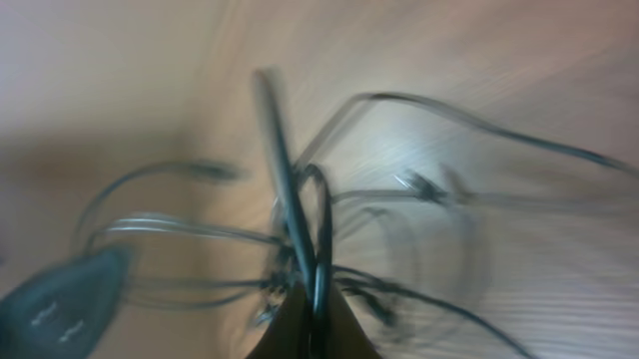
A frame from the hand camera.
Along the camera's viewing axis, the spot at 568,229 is 0.19 m out.
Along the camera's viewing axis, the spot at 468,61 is 0.23 m out.
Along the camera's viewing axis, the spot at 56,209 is 0.81 m out.
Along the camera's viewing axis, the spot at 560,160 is 0.19 m out.
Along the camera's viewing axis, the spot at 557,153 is 0.19 m out.
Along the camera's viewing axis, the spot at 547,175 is 0.20 m out.
